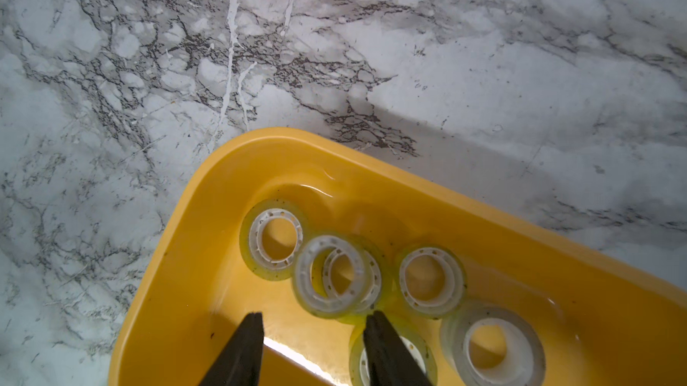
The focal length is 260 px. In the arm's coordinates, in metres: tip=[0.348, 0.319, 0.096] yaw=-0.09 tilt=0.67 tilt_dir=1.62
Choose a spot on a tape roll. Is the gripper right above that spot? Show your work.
Tape roll: pixel (506, 384)
Spot straight below the gripper: (327, 300)
Offset right in the picture ≈ 0.096 m
Offset up in the picture ≈ -0.040 m
Picture right, in the arm's axes = (cos(yaw), sin(yaw)) = (cos(-0.09), sin(-0.09)) = (0.996, -0.090)
Picture up, in the arm's axes = (-sin(yaw), cos(yaw)) = (0.090, 0.996)
Move = offset right · picture right + offset up · picture up = 0.096 · (0.996, -0.090) + (-0.040) · (0.090, 0.996) = (0.092, -0.048) m
Target = tip + move = (0.348, 0.319) + (0.092, -0.048) = (0.440, 0.271) m
Distance to move = √(0.092² + (-0.048)²) = 0.104 m
Lined up (within 0.02 m)? 0.104 ≥ 0.02, so no
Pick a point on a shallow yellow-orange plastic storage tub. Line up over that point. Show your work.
Shallow yellow-orange plastic storage tub: pixel (611, 318)
Spot straight below the gripper: (327, 300)
Offset right in the picture ≈ 0.147 m
Offset up in the picture ≈ -0.006 m
Picture right, in the arm's axes = (cos(yaw), sin(yaw)) = (cos(-0.09), sin(-0.09)) = (0.996, -0.090)
Picture up, in the arm's axes = (-sin(yaw), cos(yaw)) = (0.090, 0.996)
Move = offset right · picture right + offset up · picture up = 0.147 · (0.996, -0.090) + (-0.006) · (0.090, 0.996) = (0.146, -0.019) m
Target = tip + move = (0.348, 0.319) + (0.146, -0.019) = (0.494, 0.300) m
Distance to move = √(0.146² + (-0.019)²) = 0.147 m
Already lined up (within 0.02 m)? 0.147 ≥ 0.02, so no
